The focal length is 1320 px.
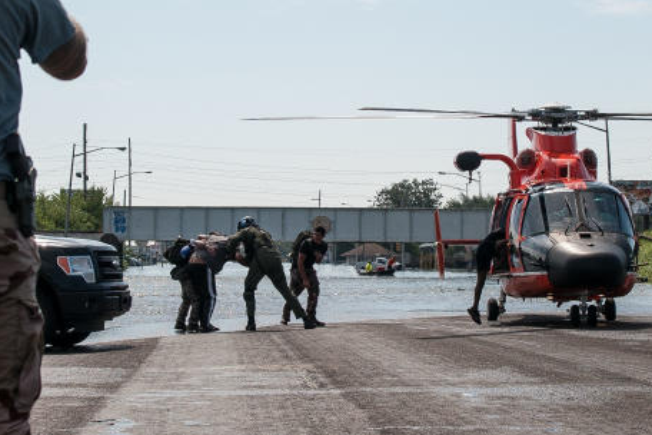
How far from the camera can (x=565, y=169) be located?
23.4 meters

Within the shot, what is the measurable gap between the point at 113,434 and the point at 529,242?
15623mm

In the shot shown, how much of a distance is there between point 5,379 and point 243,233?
1837 cm

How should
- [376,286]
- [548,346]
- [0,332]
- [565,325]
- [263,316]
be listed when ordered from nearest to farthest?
1. [0,332]
2. [548,346]
3. [565,325]
4. [263,316]
5. [376,286]

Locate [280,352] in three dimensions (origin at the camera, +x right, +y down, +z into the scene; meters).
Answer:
(-0.51, 1.54, 15.03)

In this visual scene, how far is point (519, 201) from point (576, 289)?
2.68 m

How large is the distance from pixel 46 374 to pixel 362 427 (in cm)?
518

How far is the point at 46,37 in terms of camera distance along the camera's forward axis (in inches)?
135

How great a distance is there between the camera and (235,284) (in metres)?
69.8

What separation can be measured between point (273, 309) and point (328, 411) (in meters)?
28.3

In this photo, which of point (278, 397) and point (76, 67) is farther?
point (278, 397)

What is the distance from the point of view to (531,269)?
877 inches

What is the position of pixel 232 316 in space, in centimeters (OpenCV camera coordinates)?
(-212, 225, 3000)

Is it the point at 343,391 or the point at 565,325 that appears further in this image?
the point at 565,325

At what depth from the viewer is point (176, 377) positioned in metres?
11.9

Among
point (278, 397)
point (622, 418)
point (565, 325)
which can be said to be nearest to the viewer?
point (622, 418)

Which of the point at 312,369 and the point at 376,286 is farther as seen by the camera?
the point at 376,286

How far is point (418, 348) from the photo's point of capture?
15.6 metres

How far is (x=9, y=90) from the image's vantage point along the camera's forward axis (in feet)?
11.1

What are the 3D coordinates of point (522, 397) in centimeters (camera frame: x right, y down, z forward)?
(143, 131, 959)

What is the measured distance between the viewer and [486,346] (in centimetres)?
1584

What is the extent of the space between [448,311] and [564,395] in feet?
76.8

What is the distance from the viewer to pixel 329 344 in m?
16.6
